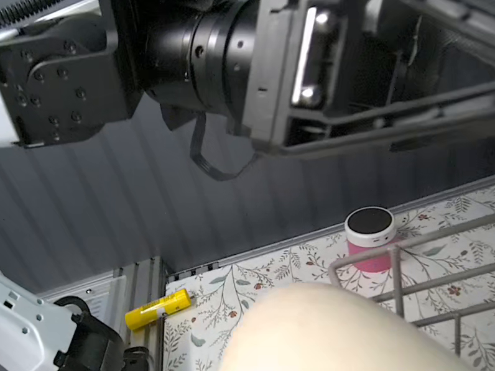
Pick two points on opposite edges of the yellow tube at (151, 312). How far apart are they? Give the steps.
Physical size: about 9.9 cm
Edges: (126, 323), (189, 297)
Apparent size = sqrt((189 - 126)^2 + (323 - 297)^2) = 68 px
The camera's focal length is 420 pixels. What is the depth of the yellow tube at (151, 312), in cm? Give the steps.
Distance = focal length * physical size / apparent size = 420 * 9.9 / 68 = 61.1 cm
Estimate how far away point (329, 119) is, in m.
0.136
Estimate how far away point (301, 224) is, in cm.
72.3
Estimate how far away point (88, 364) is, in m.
0.396
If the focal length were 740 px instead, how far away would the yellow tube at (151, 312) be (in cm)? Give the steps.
Distance = focal length * physical size / apparent size = 740 * 9.9 / 68 = 107.7 cm
